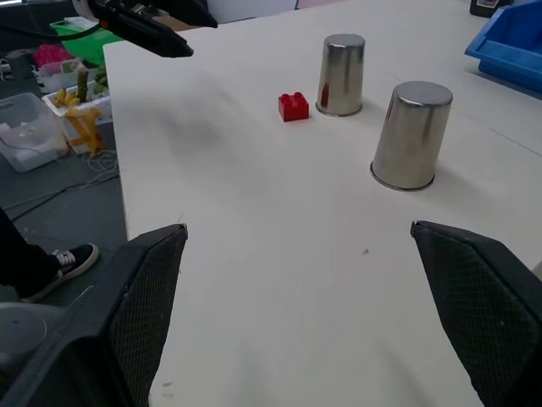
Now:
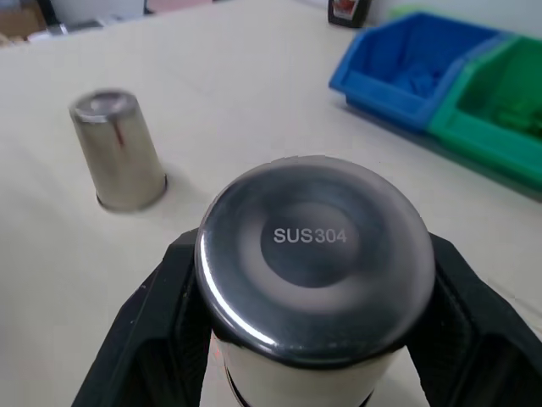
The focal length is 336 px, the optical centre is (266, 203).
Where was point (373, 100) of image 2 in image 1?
[505, 62]
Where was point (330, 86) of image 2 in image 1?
[466, 53]
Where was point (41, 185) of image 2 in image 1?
[253, 95]
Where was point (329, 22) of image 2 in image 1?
[471, 13]
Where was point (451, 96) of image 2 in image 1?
out of view
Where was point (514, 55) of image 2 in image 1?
out of view
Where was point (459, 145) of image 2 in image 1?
out of view
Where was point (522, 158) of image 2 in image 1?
out of view
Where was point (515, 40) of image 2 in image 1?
out of view
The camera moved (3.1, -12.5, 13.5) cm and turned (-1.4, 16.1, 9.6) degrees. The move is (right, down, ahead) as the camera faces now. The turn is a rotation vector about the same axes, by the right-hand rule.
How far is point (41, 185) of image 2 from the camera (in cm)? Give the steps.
In image 1: (253, 95)
Lens distortion: small
With the camera's turn undone = (253, 95) rotated by (1.4, -16.1, -9.6) degrees = (134, 91)
Shift in y = 91 - 185 = -94 px
Pixels from centre = 91 - 203 = -112 px
Depth = (focal length * move down - pixels from centre * move ahead) / shift = (336 * (-12.5) - (-112) * 13.5) / (-94) = (-4200 - (-1512)) / (-94) = -2688 / (-94) = 28.6 cm
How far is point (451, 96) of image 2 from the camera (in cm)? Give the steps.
In image 1: out of view, so can't triangulate
Estimated depth ≈ 32.3 cm
